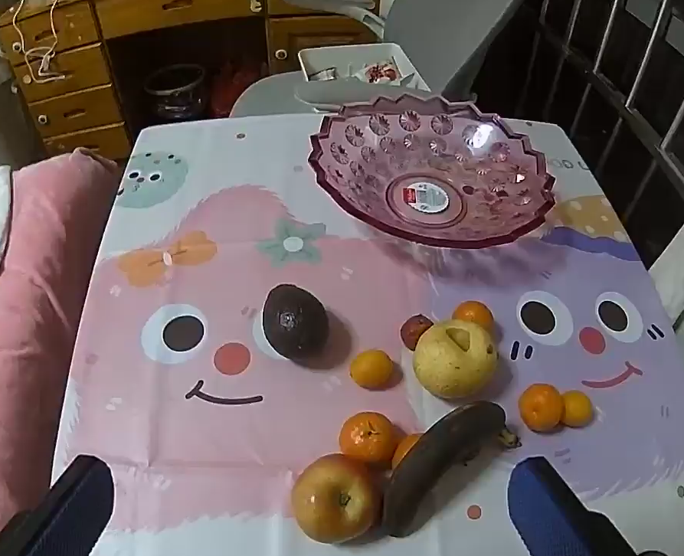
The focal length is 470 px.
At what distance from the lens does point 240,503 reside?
34.0 centimetres

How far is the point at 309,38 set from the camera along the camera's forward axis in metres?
1.28

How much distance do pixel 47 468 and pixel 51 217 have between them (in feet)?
1.40

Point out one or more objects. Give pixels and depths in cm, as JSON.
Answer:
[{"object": "blackened banana", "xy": [435, 466], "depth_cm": 31.0}, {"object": "dark avocado", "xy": [296, 320], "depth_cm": 39.1}, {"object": "cartoon cloth", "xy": [230, 421], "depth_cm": 38.3}, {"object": "yellow pear", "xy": [456, 357], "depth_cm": 36.3}, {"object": "pink plastic bowl", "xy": [431, 174], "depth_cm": 58.8}, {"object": "red apple", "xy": [336, 496], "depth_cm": 29.9}]

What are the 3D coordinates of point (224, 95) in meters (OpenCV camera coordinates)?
(-0.418, -0.683, 1.617)

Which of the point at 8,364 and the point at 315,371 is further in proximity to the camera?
the point at 8,364

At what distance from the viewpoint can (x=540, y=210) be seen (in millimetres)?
464

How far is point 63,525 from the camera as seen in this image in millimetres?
75

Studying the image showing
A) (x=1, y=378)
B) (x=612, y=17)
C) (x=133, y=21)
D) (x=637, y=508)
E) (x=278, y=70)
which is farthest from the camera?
(x=278, y=70)

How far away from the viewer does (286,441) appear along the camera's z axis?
0.38m

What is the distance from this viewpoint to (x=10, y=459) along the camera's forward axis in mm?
480

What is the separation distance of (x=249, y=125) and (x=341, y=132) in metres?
0.17

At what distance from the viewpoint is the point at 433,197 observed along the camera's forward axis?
1.841 ft

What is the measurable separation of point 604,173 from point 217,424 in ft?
2.54

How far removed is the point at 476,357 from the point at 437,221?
0.694 ft

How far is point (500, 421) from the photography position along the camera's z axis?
346 mm

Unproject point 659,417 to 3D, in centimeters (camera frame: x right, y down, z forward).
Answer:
(33.4, 13.2, 39.3)

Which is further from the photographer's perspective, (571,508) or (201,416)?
(201,416)
